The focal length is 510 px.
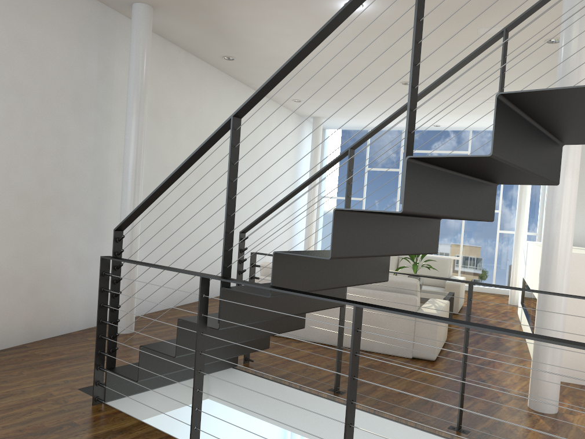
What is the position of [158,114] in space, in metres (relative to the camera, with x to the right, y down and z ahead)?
(-1.16, -0.91, 4.49)

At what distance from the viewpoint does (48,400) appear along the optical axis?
2425mm

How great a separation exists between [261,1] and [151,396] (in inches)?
105

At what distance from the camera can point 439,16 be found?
360 centimetres

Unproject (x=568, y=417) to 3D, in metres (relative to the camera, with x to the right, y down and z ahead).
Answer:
(1.46, 1.04, 2.68)

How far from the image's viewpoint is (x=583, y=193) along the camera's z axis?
197 inches

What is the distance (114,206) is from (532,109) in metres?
3.28

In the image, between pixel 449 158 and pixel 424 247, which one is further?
pixel 424 247

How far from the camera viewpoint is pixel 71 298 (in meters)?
3.68

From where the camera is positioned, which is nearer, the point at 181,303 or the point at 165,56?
the point at 165,56

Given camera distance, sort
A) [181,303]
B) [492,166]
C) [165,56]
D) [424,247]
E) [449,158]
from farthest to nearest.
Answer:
[181,303]
[165,56]
[424,247]
[492,166]
[449,158]

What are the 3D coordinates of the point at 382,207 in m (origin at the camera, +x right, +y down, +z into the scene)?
(1.44, -0.19, 8.24)

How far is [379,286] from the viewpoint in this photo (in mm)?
3780

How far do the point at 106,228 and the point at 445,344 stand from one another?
2841mm

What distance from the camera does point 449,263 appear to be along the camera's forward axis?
6.16m

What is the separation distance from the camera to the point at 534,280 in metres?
4.15

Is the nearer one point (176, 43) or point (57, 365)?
point (57, 365)

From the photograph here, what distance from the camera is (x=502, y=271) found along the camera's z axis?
24.9 feet

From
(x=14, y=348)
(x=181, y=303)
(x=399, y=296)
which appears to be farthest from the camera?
(x=181, y=303)

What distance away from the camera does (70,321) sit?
12.1 feet

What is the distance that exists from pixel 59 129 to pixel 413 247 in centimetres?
257

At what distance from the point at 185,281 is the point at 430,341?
2507 mm

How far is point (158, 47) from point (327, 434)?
3.39 meters
